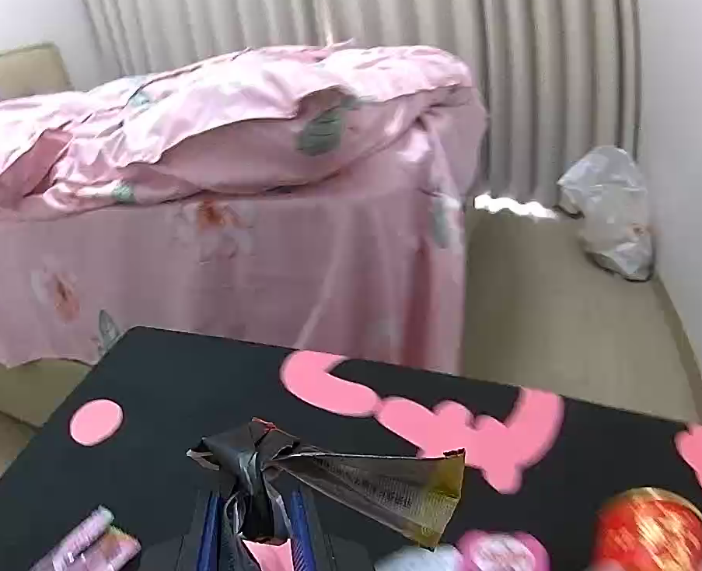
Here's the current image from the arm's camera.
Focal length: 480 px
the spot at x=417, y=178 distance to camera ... 1.7 feet
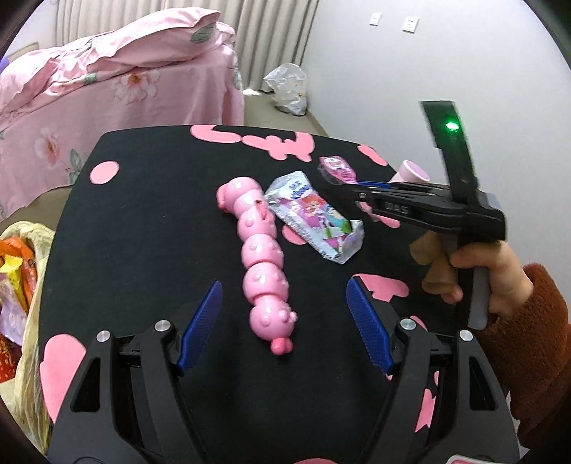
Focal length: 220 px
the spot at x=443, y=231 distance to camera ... 0.4 feet
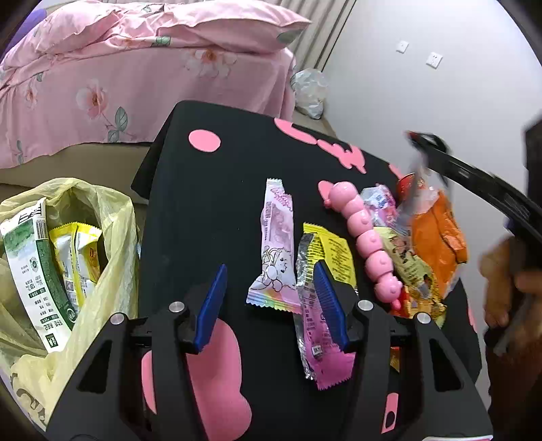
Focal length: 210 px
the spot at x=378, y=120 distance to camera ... 3.5 feet
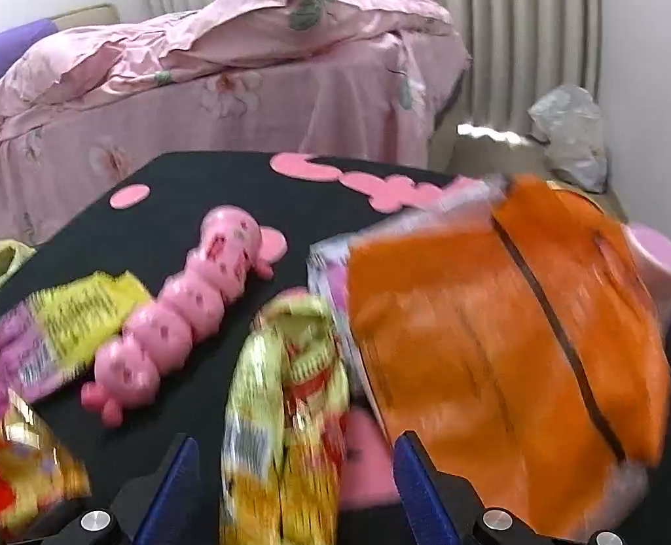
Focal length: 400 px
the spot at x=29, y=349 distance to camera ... 0.6 feet
